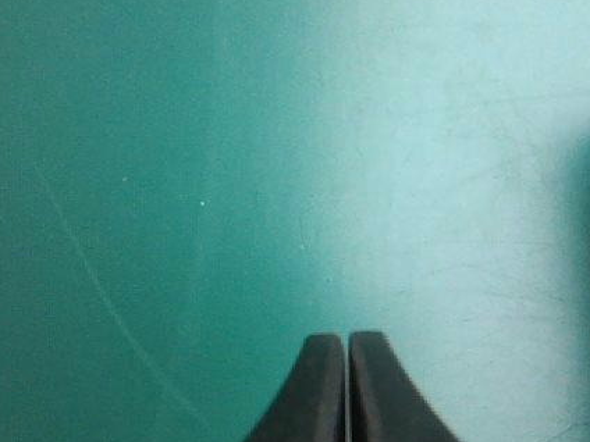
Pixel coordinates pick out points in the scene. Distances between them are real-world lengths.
- the spot at pixel (x=398, y=123) ↔ the spot at pixel (x=272, y=335) distance: 0.093 m
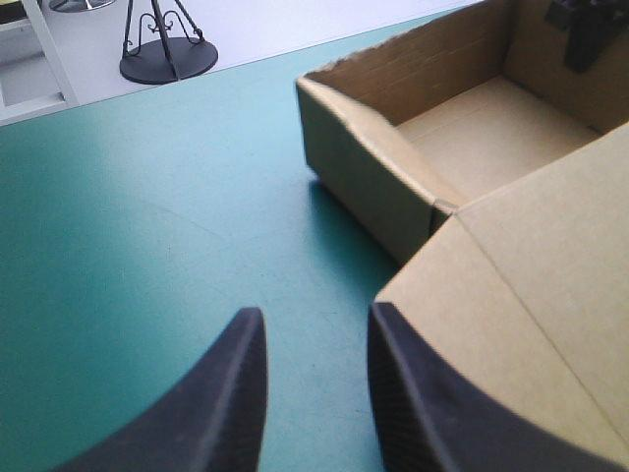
- the spot at pixel (x=29, y=434) ↔ the teal-green cover seen at (x=148, y=247) distance: 0.166 m
